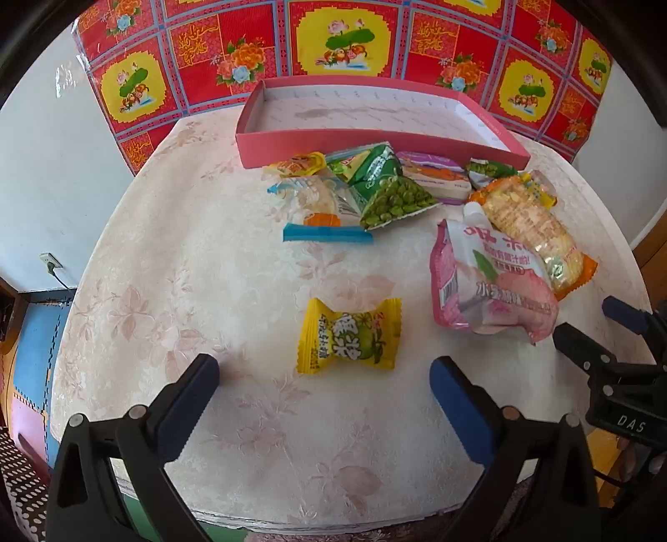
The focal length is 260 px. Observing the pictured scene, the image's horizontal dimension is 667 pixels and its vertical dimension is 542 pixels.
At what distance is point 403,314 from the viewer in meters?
0.127

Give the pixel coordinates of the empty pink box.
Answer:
(375, 139)

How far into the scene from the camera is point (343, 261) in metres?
0.142

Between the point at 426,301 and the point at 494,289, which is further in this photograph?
the point at 426,301

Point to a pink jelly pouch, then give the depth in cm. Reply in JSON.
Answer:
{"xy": [487, 287], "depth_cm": 9.6}

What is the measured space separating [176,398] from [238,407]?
39mm

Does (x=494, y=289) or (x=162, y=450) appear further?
(x=494, y=289)

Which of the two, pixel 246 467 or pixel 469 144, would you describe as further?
pixel 469 144

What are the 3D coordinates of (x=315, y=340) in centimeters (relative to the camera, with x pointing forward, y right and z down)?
(10.5, -0.3, 2.4)

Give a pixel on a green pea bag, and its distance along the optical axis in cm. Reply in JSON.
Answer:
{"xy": [394, 200], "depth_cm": 13.5}

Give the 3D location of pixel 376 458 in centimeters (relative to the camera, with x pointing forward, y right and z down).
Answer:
(9.3, 2.4, 7.8)

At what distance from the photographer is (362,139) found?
0.557 ft

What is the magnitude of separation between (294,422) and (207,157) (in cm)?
22.6

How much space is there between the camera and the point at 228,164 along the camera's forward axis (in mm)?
192

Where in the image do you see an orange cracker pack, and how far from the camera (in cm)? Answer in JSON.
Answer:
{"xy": [529, 227], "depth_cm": 12.8}

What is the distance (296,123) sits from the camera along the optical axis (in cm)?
22.4

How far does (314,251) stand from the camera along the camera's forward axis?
146mm

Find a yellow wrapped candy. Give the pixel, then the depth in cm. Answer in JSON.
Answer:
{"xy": [349, 335], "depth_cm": 10.4}

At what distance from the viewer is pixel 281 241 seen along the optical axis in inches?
5.88

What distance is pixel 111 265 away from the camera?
14.0 centimetres

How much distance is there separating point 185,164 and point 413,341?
0.236 m

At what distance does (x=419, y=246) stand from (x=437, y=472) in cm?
12.7
